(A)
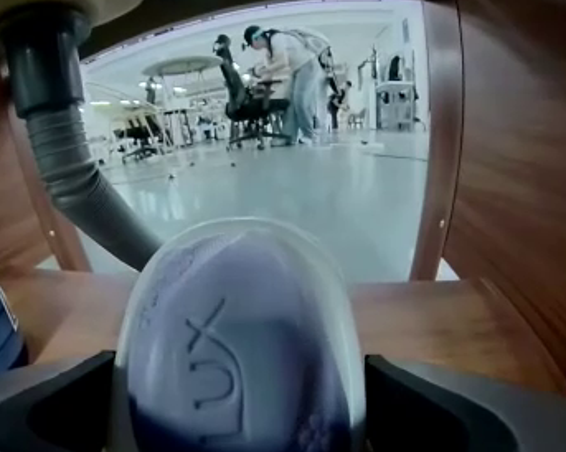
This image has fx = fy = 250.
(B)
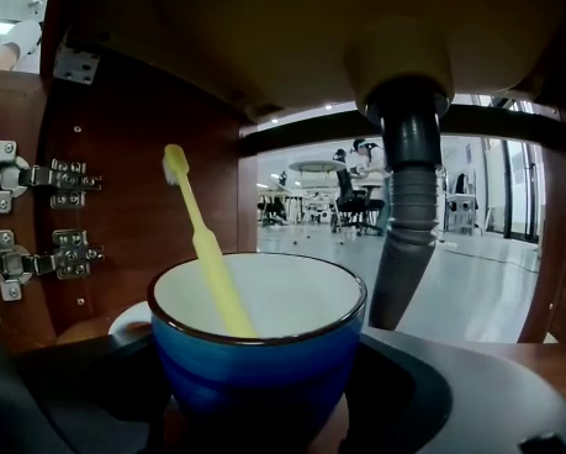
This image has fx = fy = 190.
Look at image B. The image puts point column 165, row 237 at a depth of 22 cm.
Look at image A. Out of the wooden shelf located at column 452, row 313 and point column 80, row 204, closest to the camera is point column 80, row 204.
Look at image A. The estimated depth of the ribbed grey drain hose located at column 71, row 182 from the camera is 10 cm.
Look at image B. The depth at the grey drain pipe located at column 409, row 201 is 11 cm.
